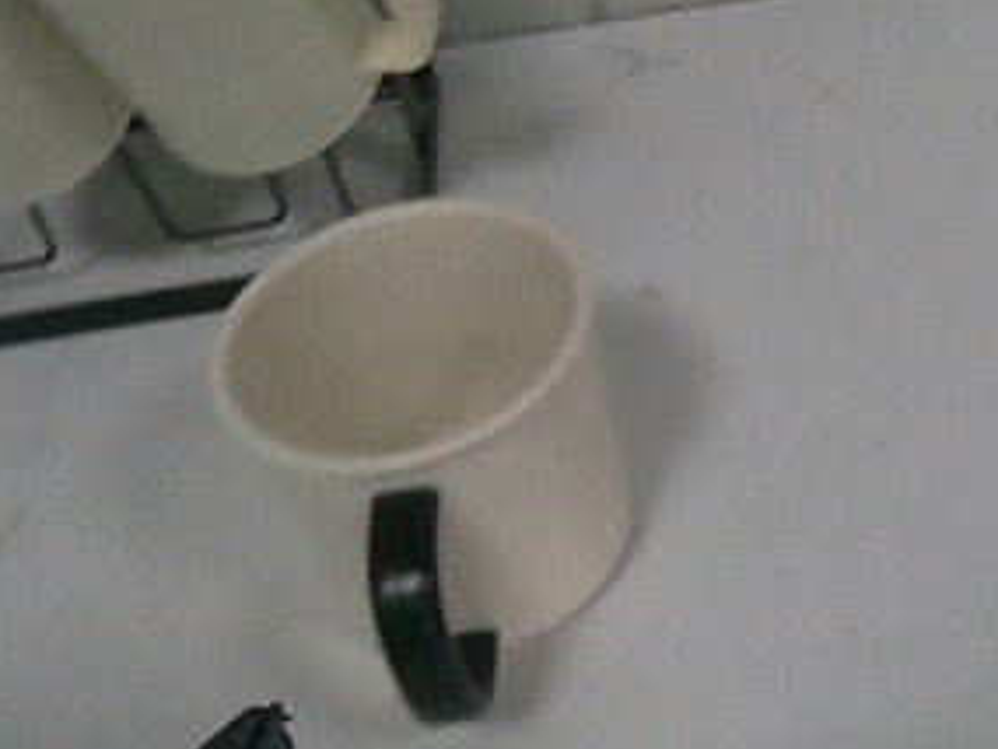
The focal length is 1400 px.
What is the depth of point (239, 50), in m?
0.40
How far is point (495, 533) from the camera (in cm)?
34.2
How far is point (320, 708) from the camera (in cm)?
37.6
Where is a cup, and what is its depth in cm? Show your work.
Position in the image: (404, 365)
Edges: (337, 226), (562, 618)
Span in pixels = sqrt((562 - 337)^2 + (618 - 226)^2) = 452 px
Real span ≈ 12.1 cm
Depth = focal length * real span / span in pixels = 1400 * 12.1 / 452 = 37.5 cm
